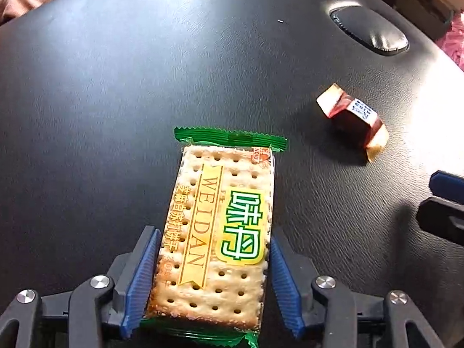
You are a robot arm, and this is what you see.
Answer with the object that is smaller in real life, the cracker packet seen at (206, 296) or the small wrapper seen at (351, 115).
the small wrapper

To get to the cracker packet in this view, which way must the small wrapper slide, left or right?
left

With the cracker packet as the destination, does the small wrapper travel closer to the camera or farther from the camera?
closer

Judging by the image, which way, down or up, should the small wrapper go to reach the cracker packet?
down

